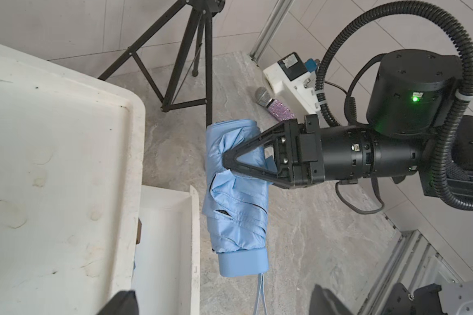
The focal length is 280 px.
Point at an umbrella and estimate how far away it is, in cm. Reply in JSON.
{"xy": [238, 198], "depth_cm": 31.2}
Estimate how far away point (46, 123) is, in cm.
26.6
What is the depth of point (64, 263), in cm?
21.5
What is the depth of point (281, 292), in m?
0.536
